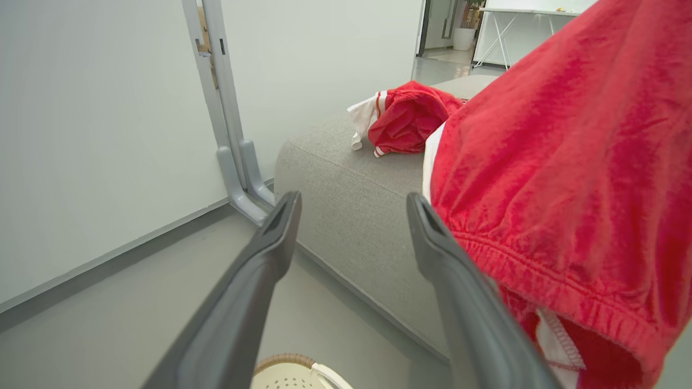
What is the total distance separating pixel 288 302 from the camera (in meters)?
0.588

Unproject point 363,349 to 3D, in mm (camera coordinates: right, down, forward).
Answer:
(32, 322, 513)

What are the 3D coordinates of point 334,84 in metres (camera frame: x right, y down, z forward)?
(-0.043, -0.363, 0.950)

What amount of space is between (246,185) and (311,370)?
0.580 meters

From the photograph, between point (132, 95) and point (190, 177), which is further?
point (190, 177)

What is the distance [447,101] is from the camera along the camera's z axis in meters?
0.364

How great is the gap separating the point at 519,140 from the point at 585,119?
0.102ft

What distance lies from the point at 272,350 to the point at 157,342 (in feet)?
0.755

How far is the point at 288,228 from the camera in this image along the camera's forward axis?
86 mm

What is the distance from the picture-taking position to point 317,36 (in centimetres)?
81.7

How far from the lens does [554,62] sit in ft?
0.468

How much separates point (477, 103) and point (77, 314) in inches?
33.02

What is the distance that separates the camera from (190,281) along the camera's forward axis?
24.66 inches

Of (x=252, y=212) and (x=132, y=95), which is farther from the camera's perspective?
(x=252, y=212)

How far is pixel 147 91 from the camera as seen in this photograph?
1.782 feet

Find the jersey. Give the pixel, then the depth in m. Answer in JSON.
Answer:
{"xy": [403, 119], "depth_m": 0.391}

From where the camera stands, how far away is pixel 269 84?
2.475 feet

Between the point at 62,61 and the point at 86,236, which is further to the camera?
the point at 86,236
